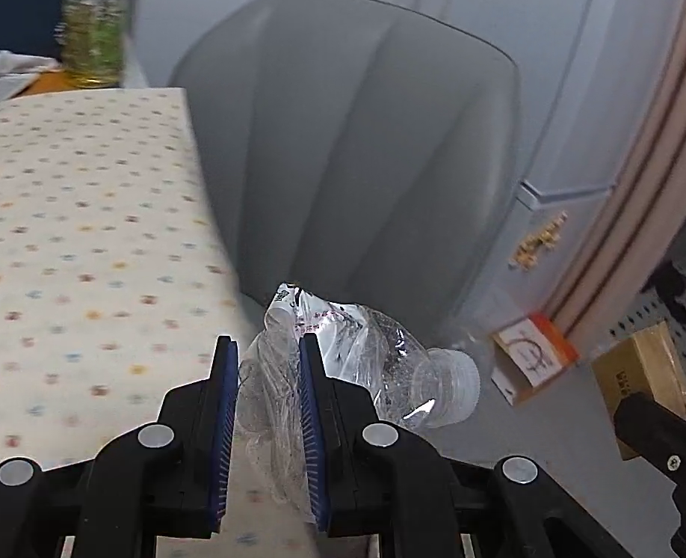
Question: Need to know the nearer one: the surface at [441, 44] or the surface at [521, 171]. Answer in a sentence.
Answer: Between the surface at [441, 44] and the surface at [521, 171], the one that comes first in depth is the surface at [441, 44].

Question: What's the 3D distance the surface at [609, 446] to the surface at [436, 61]? Answer in a sentence.
Answer: The surface at [609, 446] and the surface at [436, 61] are 50.7 inches apart.

Question: distance camera the surface at [436, 61]
Answer in a sentence.
Answer: From where the picture was taken, the surface at [436, 61] is about 19.2 inches away.

Question: Is the surface at [410, 203] nearer the camera than the surface at [42, 135], or is it the reverse? Answer in a sentence.
Answer: Of the surface at [410, 203] and the surface at [42, 135], the lower depth value goes to the surface at [42, 135].

Question: Can you tell how far the surface at [609, 446] is from the camera? Answer in a sentence.
Answer: The camera is separated from the surface at [609, 446] by 47.3 inches.

Question: From where this photo was taken, how far away is the surface at [578, 425]? Answer in a sentence.
Answer: Looking through the camera, the surface at [578, 425] is about 48.7 inches away.

Question: Next, the distance between the surface at [410, 203] and the surface at [441, 44]. Answer in a sentence.
Answer: The Euclidean distance from the surface at [410, 203] to the surface at [441, 44] measures 7.7 inches.

